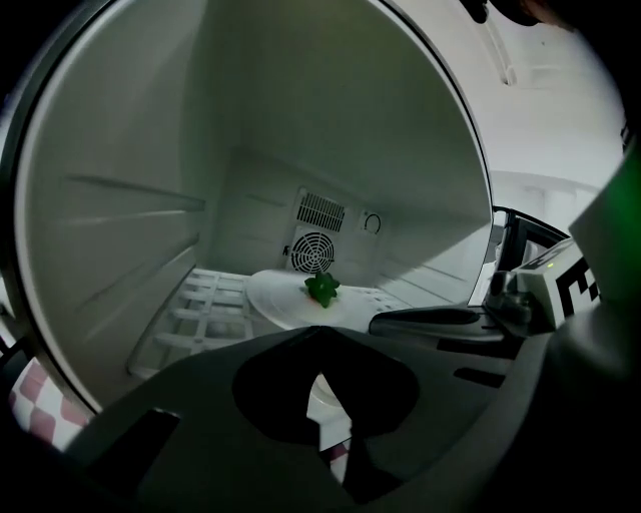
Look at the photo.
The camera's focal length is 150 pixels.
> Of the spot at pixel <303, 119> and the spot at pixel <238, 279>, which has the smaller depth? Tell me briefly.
Closer: the spot at pixel <303, 119>
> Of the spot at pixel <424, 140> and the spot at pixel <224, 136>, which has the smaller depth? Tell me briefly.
Closer: the spot at pixel <424, 140>
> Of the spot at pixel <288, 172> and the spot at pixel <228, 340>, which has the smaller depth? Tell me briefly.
Closer: the spot at pixel <228, 340>
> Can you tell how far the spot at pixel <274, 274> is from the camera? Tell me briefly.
Estimated at 22.2 cm.
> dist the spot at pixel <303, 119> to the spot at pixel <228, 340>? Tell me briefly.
About 18.8 cm.
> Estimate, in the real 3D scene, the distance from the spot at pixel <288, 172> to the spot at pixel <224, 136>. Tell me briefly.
Best guess: 10.2 cm.
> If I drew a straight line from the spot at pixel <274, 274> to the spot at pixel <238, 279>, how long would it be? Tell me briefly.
5.4 cm or so.
